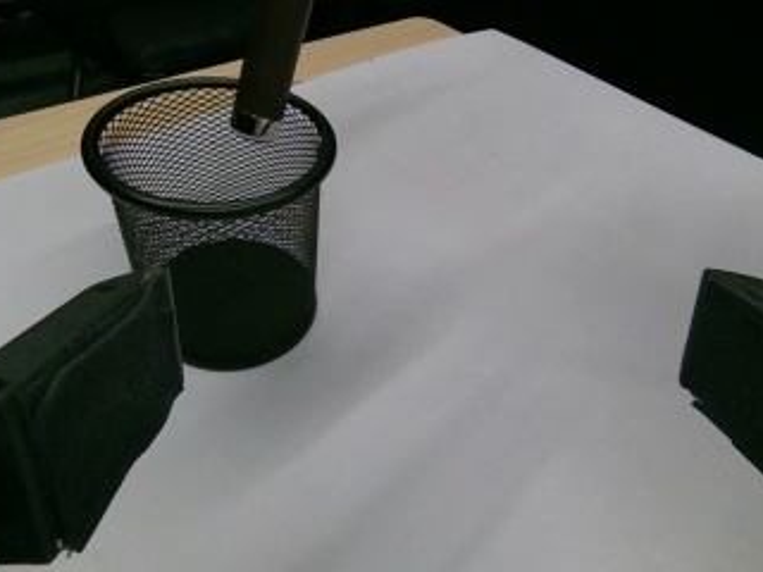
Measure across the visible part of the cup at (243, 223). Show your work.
Real size ≈ 12.6 cm
Edges: (177, 80), (298, 341)
Size in the image = √((298 - 177)² + (341 - 80)²) = 288 px
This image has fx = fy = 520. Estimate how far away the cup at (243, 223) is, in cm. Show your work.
Distance from the camera = focal length × real size / size in the image = 520 × 12.6 / 288 = 22.8 cm
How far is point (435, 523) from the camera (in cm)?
20.6
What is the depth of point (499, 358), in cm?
26.6
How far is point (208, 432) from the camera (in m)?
0.22
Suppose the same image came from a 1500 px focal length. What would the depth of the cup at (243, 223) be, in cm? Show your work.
Distance from the camera = focal length × real size / size in the image = 1500 × 12.6 / 288 = 65.6 cm
